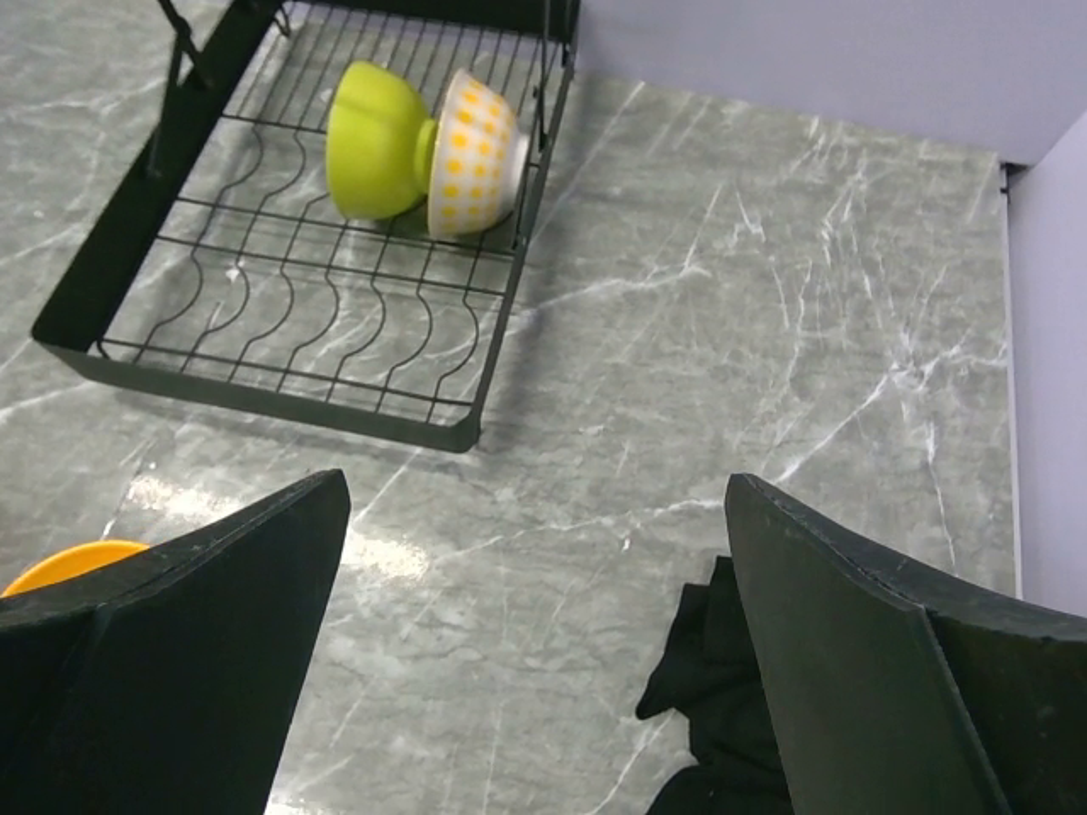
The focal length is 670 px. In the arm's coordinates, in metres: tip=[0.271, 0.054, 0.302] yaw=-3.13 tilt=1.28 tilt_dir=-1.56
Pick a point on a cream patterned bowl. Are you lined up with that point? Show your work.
Cream patterned bowl: at (481, 148)
Going straight down, the gripper lands at: (547, 621)
Error right in the image ~ -0.047 m
Error up in the image ~ 0.286 m
Image right, in the arm's axes = (cos(yaw), sin(yaw)) = (cos(-3.13), sin(-3.13)) = (-1.000, -0.012)
Image up, in the arm's axes = (-sin(yaw), cos(yaw)) = (0.012, -1.000)
Move = error right * image right + error up * image up = -0.047 * (-1.000, -0.012) + 0.286 * (0.012, -1.000) = (0.050, -0.285) m
New position = tip + move = (0.271, 0.054) + (0.050, -0.285) = (0.321, -0.231) m
Length of the move = sqrt(0.050**2 + (-0.285)**2) = 0.289 m
Lined up (within 0.02 m)? 0.289 >= 0.02, so no
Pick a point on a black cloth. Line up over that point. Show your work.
Black cloth: at (707, 678)
Going straight down, the gripper lands at: (547, 621)
Error right in the image ~ 0.095 m
Error up in the image ~ -0.034 m
Image right, in the arm's axes = (cos(yaw), sin(yaw)) = (cos(-3.13), sin(-3.13)) = (-1.000, -0.012)
Image up, in the arm's axes = (-sin(yaw), cos(yaw)) = (0.012, -1.000)
Move = error right * image right + error up * image up = 0.095 * (-1.000, -0.012) + (-0.034) * (0.012, -1.000) = (-0.095, 0.033) m
New position = tip + move = (0.271, 0.054) + (-0.095, 0.033) = (0.176, 0.087) m
Length of the move = sqrt((-0.095)**2 + 0.033**2) = 0.101 m
Already lined up (within 0.02 m)? 0.101 >= 0.02, so no
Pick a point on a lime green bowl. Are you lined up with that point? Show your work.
Lime green bowl: at (379, 151)
Going straight down, the gripper lands at: (547, 621)
Error right in the image ~ -0.118 m
Error up in the image ~ 0.293 m
Image right, in the arm's axes = (cos(yaw), sin(yaw)) = (cos(-3.13), sin(-3.13)) = (-1.000, -0.012)
Image up, in the arm's axes = (-sin(yaw), cos(yaw)) = (0.012, -1.000)
Move = error right * image right + error up * image up = -0.118 * (-1.000, -0.012) + 0.293 * (0.012, -1.000) = (0.122, -0.292) m
New position = tip + move = (0.271, 0.054) + (0.122, -0.292) = (0.393, -0.238) m
Length of the move = sqrt(0.122**2 + (-0.292)**2) = 0.316 m
Lined up (within 0.02 m)? 0.316 >= 0.02, so no
